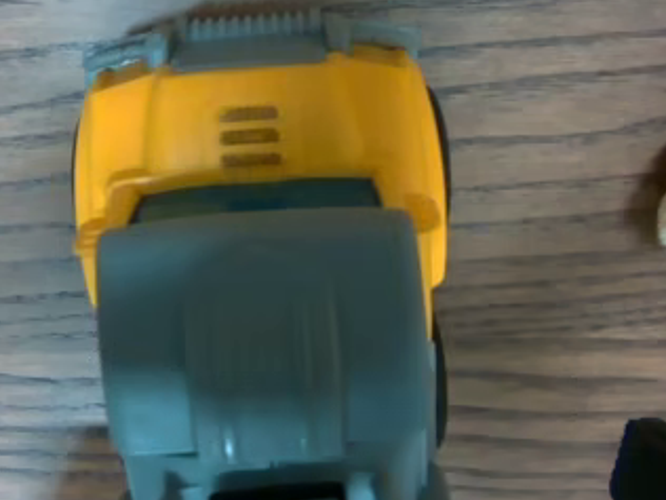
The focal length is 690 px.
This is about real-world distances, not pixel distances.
A straight line from pixel 222,22 to pixel 494,41 would be 5.7 centimetres long.
Relative to the camera, pixel 618,13 sits at a depth of 13.6 centimetres.
Looking through the camera, pixel 428,414 is about 8.5 centimetres away.
Of pixel 494,41 and pixel 13,465, the one nearer the lens is pixel 494,41.
